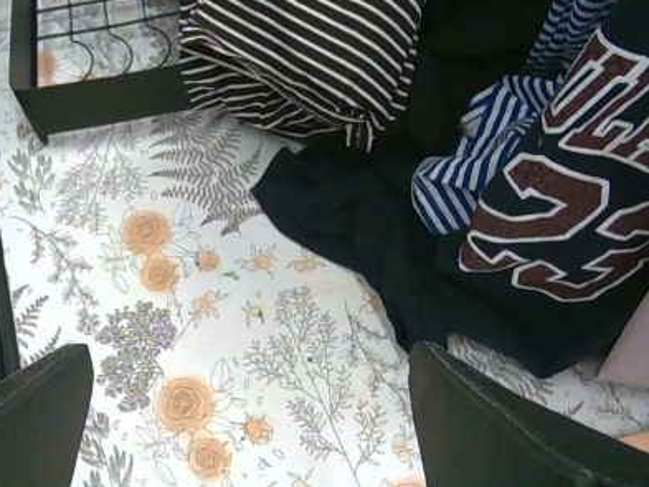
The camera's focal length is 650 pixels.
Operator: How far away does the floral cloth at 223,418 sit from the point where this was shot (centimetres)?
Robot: 44.8
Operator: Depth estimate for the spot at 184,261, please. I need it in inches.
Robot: 19.9
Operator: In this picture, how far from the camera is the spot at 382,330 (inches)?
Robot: 19.4
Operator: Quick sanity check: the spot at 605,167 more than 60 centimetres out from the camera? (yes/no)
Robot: no
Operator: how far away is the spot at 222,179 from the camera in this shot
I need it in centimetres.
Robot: 54.6
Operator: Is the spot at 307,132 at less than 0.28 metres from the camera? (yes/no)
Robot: no
